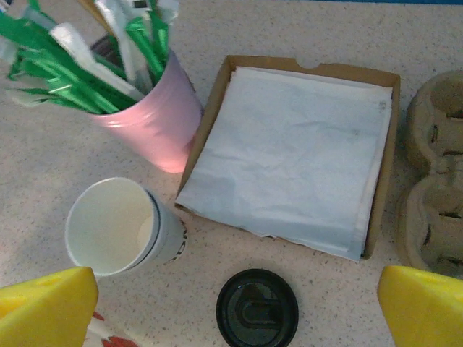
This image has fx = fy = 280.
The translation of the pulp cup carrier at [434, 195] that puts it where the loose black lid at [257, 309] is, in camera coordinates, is 6.4 in to the left, 4.7 in down and 1.3 in forward.
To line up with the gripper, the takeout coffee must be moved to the right in this image.
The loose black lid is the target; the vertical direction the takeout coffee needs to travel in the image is down.
